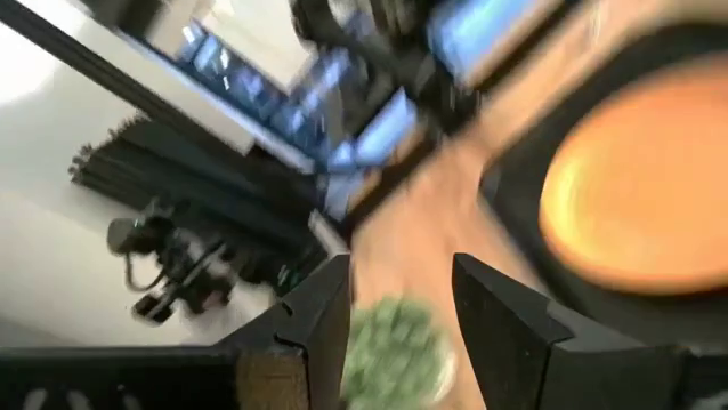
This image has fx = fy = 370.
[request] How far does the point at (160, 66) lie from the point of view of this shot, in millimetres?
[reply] 1859 millimetres from the camera.
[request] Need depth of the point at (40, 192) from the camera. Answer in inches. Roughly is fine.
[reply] Somewhere near 62 inches.
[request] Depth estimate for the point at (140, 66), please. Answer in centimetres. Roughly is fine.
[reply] It's roughly 182 centimetres from the lens.
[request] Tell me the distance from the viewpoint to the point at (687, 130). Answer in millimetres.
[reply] I'd estimate 369 millimetres.
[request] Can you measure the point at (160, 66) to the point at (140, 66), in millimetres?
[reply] 85 millimetres or so.
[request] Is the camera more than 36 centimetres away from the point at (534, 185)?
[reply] yes
